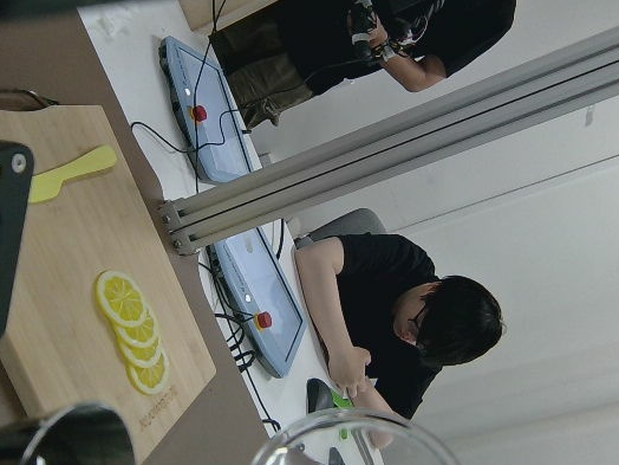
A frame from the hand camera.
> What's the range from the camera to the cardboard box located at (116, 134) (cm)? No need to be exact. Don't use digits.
can't see any cardboard box
> Could you check if the spot at (5, 30) is closer to the camera than 100 centimetres? (Y/N)
Y
> Point to any cup.
(73, 457)
